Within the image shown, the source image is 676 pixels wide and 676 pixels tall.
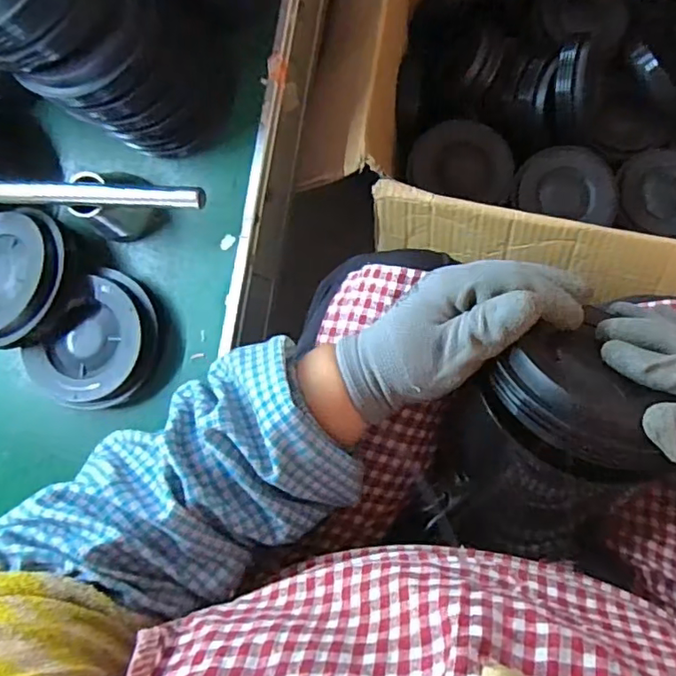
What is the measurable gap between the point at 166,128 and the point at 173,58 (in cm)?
6.3

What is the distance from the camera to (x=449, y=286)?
0.999ft

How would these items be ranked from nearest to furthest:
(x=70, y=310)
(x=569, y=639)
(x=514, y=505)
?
1. (x=569, y=639)
2. (x=514, y=505)
3. (x=70, y=310)

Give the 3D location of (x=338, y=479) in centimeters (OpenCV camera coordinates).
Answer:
(0.5, 7.7, 32.0)

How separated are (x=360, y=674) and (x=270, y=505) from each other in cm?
10.5

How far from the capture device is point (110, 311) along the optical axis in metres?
0.53

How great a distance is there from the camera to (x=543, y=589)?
27.2 centimetres

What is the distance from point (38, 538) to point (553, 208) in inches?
21.40

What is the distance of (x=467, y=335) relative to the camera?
0.953 feet

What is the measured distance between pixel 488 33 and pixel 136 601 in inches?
23.31

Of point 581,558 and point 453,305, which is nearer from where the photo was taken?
point 453,305

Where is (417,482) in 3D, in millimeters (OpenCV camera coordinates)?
(58, 96, 383)

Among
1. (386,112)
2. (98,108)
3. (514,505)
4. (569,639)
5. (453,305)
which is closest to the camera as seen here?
(569,639)

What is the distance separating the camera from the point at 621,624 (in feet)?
0.83

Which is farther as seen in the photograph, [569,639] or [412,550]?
[412,550]

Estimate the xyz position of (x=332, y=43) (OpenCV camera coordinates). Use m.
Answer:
(-0.002, -0.385, 0.704)

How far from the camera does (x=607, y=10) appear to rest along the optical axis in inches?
23.43

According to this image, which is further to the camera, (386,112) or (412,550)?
(386,112)

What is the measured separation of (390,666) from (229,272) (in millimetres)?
370

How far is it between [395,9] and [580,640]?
1.865 feet

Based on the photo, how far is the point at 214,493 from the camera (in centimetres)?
32.1

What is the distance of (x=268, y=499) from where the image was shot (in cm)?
31.8

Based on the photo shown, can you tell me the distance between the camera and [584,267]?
1.606 feet
